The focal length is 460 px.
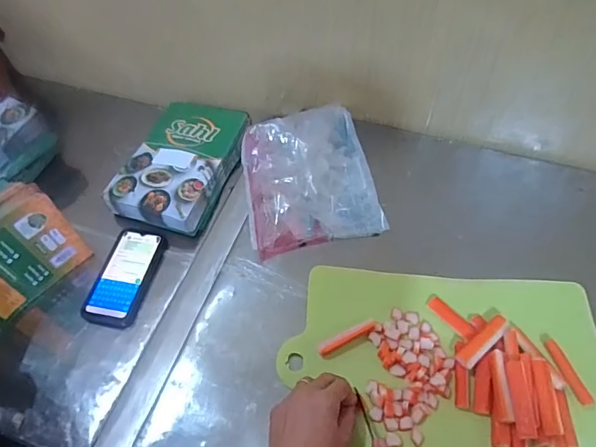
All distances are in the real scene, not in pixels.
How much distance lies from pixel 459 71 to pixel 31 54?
87.7 centimetres

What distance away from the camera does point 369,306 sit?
568 mm

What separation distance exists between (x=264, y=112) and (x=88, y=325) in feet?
1.489

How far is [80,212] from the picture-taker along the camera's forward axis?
0.927 meters

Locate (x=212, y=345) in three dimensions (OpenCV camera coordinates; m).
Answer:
(-0.104, 0.148, 0.560)

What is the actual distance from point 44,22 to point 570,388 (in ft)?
3.611

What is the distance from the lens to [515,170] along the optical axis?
0.692 metres

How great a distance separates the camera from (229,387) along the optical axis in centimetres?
53.4

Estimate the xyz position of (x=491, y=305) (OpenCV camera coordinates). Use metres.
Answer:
(0.240, 0.102, 0.572)

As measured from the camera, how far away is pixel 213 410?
52.1 cm

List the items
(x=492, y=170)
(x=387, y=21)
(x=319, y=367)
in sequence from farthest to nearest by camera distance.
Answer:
(x=492, y=170) > (x=387, y=21) > (x=319, y=367)

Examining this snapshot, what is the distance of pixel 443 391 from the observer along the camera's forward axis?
51.1cm

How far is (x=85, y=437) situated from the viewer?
58.7 cm

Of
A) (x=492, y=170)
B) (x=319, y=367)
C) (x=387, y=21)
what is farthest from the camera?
(x=492, y=170)

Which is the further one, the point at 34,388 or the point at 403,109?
the point at 403,109

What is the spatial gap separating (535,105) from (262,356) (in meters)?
0.495

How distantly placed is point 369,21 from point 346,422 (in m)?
0.503

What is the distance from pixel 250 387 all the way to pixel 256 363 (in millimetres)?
28

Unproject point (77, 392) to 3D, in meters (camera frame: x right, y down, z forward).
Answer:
(-0.297, 0.227, 0.618)

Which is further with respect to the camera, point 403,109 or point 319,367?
point 403,109

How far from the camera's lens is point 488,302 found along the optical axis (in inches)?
22.63

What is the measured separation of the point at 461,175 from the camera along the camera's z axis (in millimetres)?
737

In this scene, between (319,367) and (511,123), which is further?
(511,123)
